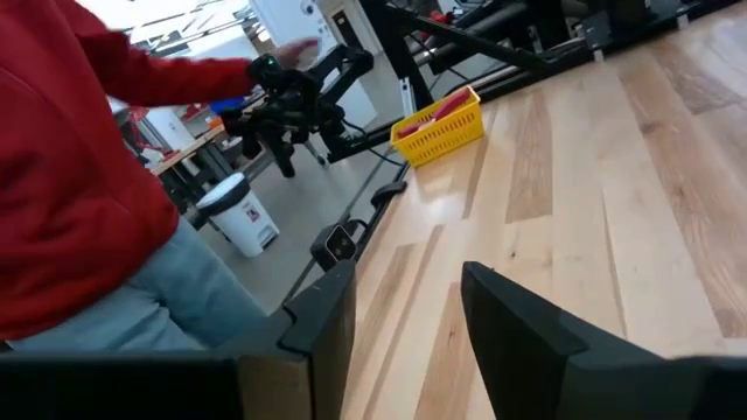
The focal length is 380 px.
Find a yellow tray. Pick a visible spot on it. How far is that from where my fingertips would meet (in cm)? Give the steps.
Where the fingertips would meet: pixel (410, 276), depth ≈ 10.9 cm
Yellow tray: pixel (432, 141), depth ≈ 60.0 cm
Forward = object depth - fingertip depth = 60.0 - 10.9 = 49.1 cm
Right of the fingertips ≈ 8.3 cm
Down from the fingertips ≈ -13.0 cm
Total distance = √(forward² + right² + down²) = √(49.1² + 8.3² + (-13.0)²) = 51.5 cm
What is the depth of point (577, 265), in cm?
29.6
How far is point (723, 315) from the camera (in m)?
0.21
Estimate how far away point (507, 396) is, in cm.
7.7
